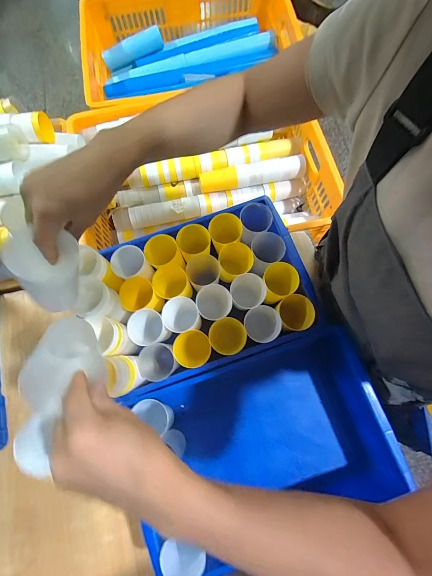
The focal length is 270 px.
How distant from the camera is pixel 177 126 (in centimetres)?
30.6

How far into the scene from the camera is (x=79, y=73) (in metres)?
1.714

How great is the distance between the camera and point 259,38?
35.63 inches

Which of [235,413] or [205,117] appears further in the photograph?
[235,413]

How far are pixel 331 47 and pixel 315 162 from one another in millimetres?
517

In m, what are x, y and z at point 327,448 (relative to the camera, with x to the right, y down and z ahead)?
(0.206, 0.297, 0.493)

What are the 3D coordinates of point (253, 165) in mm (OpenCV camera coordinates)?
(106, -353, 762)

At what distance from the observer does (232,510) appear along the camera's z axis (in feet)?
0.657

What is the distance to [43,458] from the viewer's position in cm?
24.1

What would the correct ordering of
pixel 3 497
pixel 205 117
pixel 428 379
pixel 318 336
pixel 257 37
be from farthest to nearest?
pixel 257 37
pixel 3 497
pixel 318 336
pixel 205 117
pixel 428 379

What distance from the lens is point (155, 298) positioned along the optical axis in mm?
508

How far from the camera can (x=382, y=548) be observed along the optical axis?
201mm

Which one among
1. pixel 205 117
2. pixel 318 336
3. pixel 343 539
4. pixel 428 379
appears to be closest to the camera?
pixel 343 539

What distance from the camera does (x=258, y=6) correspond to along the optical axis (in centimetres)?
91.8

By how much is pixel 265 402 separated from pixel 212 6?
1.238 meters

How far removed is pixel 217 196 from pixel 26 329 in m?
0.589

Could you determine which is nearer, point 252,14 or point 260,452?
point 260,452

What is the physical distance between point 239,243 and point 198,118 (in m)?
0.226

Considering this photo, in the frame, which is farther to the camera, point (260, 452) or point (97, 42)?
point (97, 42)

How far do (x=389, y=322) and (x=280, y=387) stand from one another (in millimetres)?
338

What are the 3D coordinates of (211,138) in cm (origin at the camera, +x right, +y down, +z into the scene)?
(-0.5, -19.3, 34.2)

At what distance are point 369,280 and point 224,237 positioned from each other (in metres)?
0.360

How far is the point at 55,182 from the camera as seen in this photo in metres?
0.251
